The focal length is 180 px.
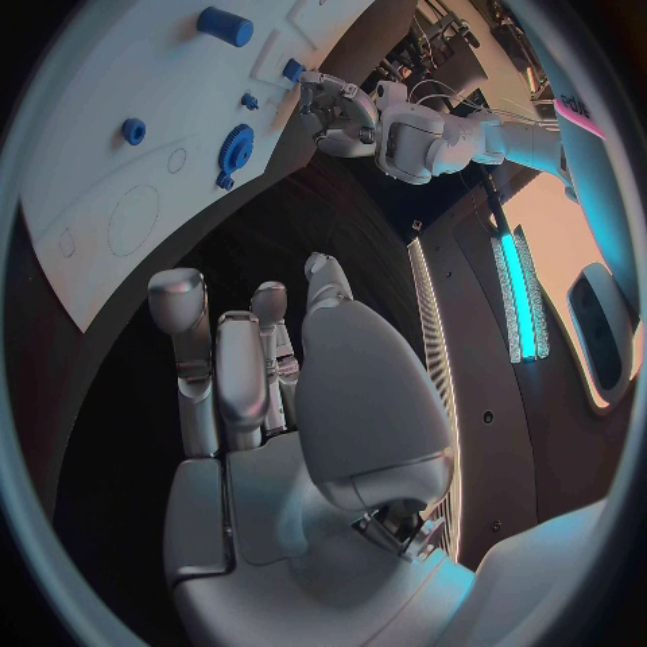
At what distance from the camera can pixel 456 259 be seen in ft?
6.052

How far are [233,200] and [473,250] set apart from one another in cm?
247.7

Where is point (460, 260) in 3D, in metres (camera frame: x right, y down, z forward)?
(1.741, -0.612, 1.781)

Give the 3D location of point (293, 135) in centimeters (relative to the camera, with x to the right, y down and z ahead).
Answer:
(-6.2, -35.9, 34.3)

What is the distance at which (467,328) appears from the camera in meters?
1.451

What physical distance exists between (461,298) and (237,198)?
216.0 cm

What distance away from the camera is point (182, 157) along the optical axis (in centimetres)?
12.0

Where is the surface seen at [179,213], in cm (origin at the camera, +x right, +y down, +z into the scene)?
(-17.5, -11.0, 17.2)

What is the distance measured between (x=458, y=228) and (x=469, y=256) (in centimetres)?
51.9

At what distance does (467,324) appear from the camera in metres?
1.466

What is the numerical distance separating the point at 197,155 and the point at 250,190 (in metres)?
0.248

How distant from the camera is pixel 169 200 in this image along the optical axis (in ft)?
0.457

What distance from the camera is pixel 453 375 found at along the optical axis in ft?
4.616

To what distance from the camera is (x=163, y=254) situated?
0.197 m

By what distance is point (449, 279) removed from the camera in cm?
185.1

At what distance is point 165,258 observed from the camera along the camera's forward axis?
0.205m

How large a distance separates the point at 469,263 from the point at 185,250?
8.117 ft
